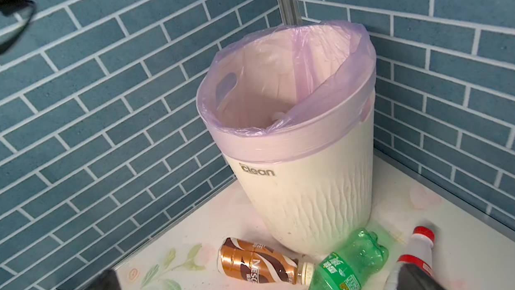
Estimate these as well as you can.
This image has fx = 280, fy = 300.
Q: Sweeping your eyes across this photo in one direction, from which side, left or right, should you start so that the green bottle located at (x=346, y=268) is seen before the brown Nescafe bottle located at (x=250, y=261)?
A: right
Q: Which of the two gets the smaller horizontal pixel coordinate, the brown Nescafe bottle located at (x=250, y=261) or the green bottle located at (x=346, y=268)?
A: the brown Nescafe bottle
